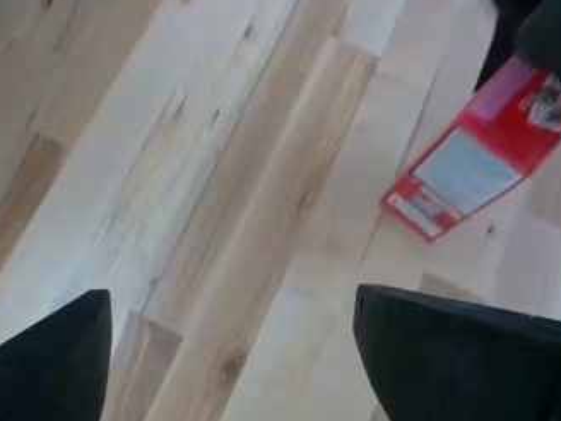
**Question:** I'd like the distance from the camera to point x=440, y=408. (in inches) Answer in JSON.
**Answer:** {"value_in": 3.2}

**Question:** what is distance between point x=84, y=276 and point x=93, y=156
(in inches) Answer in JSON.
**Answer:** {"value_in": 3.5}

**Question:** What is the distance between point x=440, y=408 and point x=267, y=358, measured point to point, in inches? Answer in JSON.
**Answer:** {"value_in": 11.9}

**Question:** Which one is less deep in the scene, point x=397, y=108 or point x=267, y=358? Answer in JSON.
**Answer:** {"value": "point x=267, y=358"}

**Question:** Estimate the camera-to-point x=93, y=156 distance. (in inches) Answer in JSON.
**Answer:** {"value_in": 15.2}

